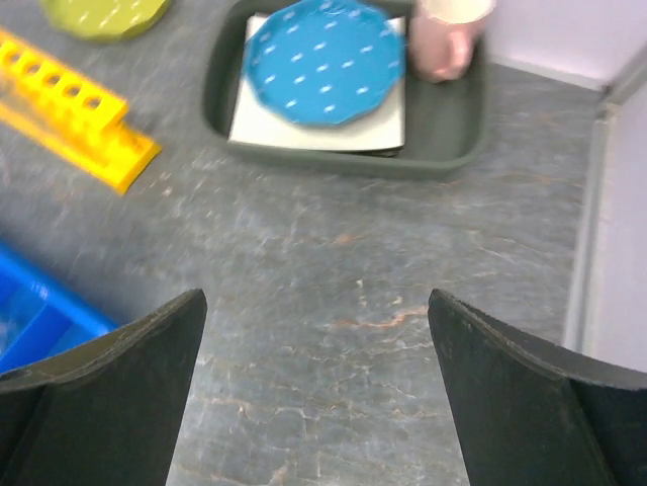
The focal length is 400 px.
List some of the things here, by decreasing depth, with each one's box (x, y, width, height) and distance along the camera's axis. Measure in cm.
dark green tray: [202, 0, 289, 178], 52.2 cm
blue polka dot plate: [244, 0, 161, 127], 50.3 cm
yellow plastic rack: [0, 28, 161, 166], 49.6 cm
white square plate: [229, 14, 175, 138], 49.1 cm
pink mug: [409, 0, 86, 82], 45.9 cm
blue plastic bin: [0, 243, 117, 131], 39.9 cm

